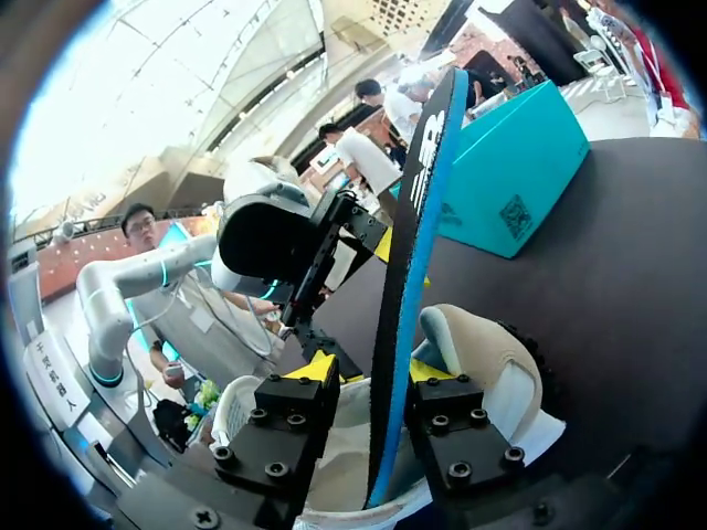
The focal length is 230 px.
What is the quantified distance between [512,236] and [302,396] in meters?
0.279

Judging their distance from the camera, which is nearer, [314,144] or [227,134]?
[227,134]

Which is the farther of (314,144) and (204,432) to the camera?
(314,144)

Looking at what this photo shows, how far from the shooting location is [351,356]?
1.305 feet

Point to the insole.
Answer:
[420, 200]

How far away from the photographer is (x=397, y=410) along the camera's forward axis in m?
0.065

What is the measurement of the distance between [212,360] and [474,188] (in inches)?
41.02

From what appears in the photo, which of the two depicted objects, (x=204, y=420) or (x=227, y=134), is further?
(x=227, y=134)

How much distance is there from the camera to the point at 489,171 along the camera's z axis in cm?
22.2

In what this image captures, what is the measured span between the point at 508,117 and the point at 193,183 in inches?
258.84

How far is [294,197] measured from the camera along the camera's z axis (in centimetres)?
26.0

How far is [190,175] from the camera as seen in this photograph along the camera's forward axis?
4.075 metres

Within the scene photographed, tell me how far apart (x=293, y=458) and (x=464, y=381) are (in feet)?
0.217

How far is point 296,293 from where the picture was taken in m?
0.211

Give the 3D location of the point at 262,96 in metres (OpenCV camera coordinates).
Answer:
(-2.682, -4.374, 4.116)

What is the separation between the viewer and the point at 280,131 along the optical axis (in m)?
5.537

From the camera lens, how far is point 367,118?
6022 mm

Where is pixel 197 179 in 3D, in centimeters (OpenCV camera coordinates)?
(-438.0, -234.4, 435.9)
